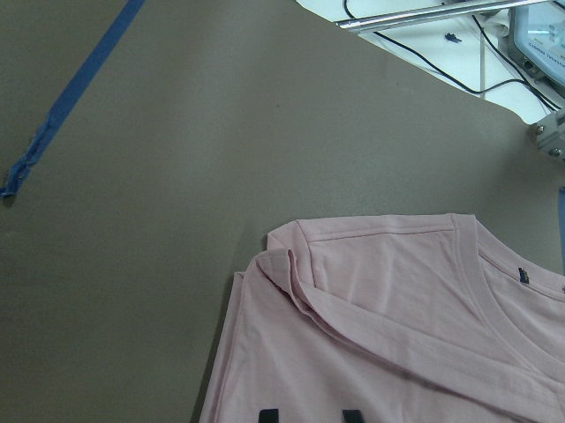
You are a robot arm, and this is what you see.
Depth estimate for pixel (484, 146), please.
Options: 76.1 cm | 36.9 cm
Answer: 36.9 cm
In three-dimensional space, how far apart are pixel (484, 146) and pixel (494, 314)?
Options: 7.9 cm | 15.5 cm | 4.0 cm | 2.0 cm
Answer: 15.5 cm
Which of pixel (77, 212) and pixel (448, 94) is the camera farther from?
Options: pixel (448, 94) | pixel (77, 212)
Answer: pixel (448, 94)
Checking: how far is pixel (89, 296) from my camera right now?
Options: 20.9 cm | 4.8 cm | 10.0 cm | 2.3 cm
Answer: 20.9 cm
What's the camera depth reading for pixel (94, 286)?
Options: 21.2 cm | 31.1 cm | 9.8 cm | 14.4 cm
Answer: 21.2 cm
